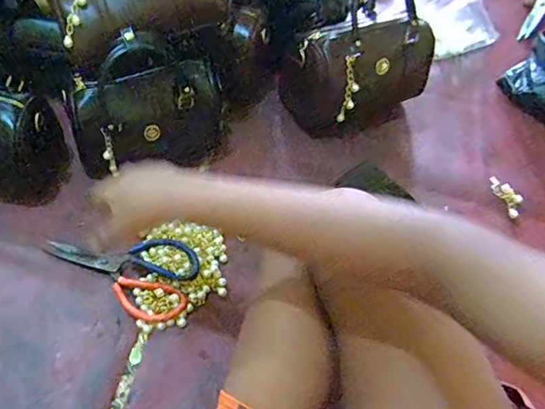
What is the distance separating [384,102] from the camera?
32.93 inches

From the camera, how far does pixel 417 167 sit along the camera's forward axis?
2.806 ft

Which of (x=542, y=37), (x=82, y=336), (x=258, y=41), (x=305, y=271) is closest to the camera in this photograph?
(x=305, y=271)

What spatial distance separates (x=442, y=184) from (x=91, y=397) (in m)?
0.640

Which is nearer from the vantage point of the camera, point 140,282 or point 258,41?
point 140,282

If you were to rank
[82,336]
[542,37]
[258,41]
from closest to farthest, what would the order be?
[82,336] → [258,41] → [542,37]

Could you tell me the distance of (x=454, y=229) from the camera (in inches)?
16.13

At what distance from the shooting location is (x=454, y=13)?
1148 millimetres

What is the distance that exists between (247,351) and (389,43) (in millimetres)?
557

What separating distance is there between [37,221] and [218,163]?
0.302 meters

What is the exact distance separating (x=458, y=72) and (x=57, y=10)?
2.518 feet

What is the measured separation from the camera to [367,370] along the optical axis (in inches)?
19.31

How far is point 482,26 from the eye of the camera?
1.150m

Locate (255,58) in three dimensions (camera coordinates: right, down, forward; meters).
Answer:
(-0.032, -0.236, 0.803)

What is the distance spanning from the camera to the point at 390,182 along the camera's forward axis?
0.834 m

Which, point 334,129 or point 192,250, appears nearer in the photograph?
point 192,250

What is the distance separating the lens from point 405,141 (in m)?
0.853

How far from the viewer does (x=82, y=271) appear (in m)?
0.639

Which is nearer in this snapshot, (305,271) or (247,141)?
(305,271)

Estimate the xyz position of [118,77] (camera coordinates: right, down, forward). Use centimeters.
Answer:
(-22.1, -18.1, 66.8)

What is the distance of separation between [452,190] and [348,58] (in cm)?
27.8

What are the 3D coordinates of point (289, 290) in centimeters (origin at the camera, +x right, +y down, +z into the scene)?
(1.6, 8.9, 50.3)

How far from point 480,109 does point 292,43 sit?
409mm
